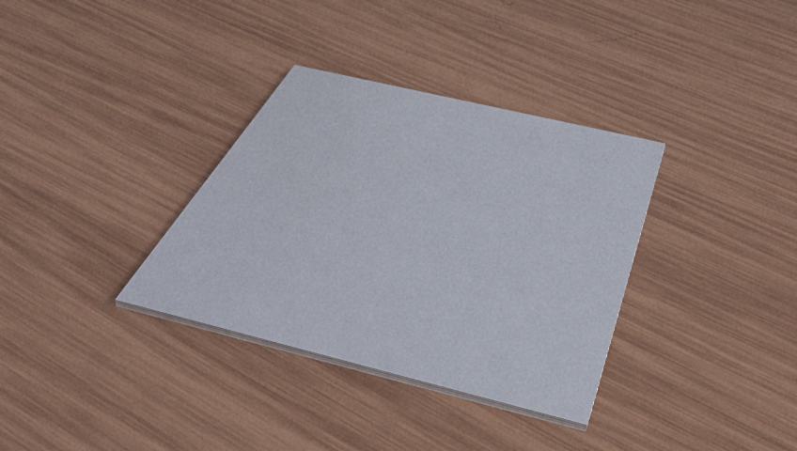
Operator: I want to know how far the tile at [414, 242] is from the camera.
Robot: 0.284 m
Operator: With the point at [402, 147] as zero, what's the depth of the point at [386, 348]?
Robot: -0.056 m
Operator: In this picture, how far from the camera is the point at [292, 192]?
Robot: 0.297 m
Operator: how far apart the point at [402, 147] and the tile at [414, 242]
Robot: 0.038 m
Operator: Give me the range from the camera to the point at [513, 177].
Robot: 0.306 m
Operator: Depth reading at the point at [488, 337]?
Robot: 0.261 m
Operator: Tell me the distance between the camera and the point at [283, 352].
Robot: 0.258 m
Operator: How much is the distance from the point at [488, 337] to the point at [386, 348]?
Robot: 0.022 m
